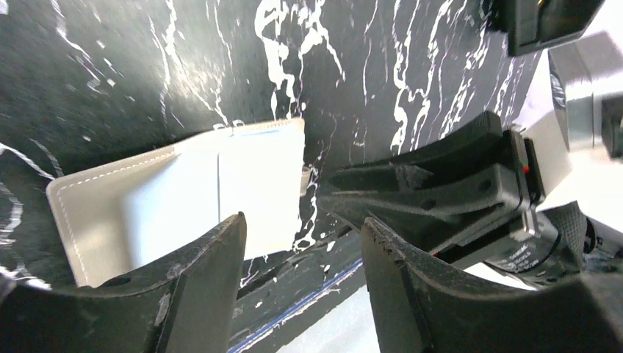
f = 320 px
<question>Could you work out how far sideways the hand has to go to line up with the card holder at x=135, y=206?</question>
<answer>9.5 centimetres left</answer>
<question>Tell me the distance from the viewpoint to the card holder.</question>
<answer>18.1 centimetres</answer>
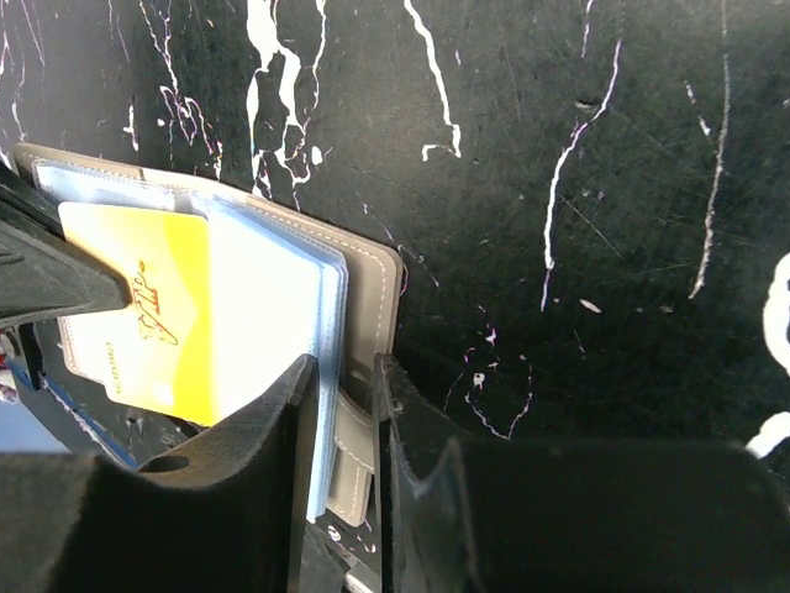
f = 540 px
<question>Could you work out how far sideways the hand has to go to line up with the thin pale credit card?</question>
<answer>7.5 centimetres left</answer>
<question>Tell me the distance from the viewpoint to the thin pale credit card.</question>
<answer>19.7 centimetres</answer>
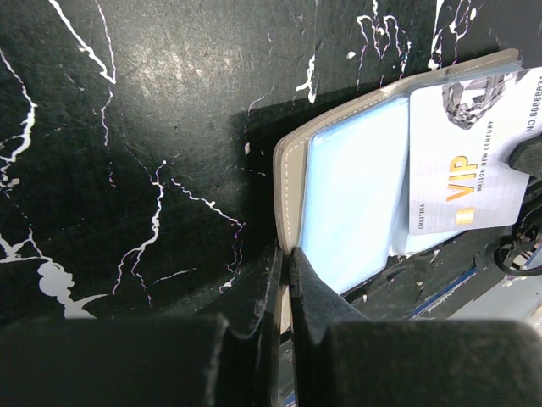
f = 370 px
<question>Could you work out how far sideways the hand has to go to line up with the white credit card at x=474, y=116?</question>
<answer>7.8 centimetres right</answer>
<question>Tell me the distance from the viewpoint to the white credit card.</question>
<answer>15.0 centimetres</answer>
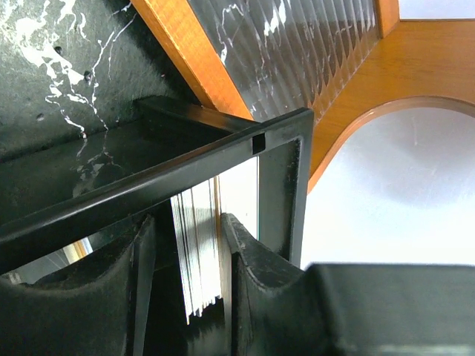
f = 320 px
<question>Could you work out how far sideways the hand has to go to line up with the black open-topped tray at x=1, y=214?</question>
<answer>5.9 centimetres left</answer>
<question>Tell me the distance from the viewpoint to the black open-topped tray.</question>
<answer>10.4 centimetres</answer>
